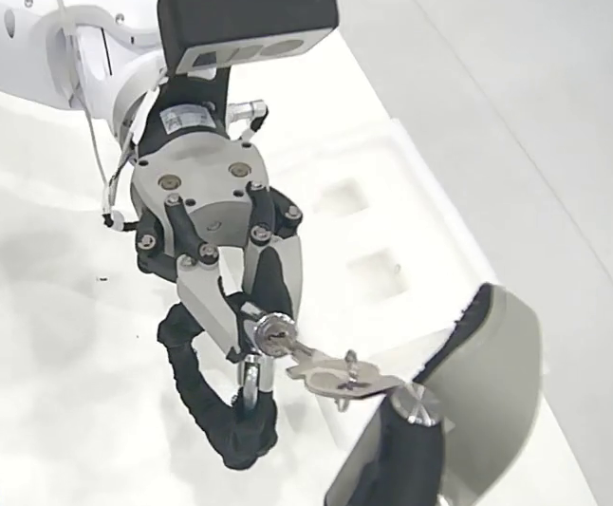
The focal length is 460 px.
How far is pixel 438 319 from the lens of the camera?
48.9cm

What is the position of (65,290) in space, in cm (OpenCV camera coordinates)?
(-26.4, 4.0, 45.9)

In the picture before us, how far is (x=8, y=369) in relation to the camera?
0.42 m

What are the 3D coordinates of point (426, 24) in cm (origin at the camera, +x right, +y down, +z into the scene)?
(36.1, -70.4, 152.4)

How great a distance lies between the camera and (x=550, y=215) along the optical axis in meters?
1.34

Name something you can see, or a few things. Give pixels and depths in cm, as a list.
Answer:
- cylinder (272, 336): 19.3 cm

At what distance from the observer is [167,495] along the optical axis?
409 mm

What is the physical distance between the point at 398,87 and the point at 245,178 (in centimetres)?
127.7

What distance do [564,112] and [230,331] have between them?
1.55 meters

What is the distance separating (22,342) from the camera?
42.9 cm

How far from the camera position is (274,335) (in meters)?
0.19

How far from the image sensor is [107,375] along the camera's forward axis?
43.6 centimetres

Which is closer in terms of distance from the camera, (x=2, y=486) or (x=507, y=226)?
(x=2, y=486)

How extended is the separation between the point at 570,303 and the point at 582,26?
3.078ft

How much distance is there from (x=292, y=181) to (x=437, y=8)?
1322 millimetres

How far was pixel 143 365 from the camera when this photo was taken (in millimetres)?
447

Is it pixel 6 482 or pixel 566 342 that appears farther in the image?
pixel 566 342

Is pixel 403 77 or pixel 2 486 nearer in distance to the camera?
pixel 2 486
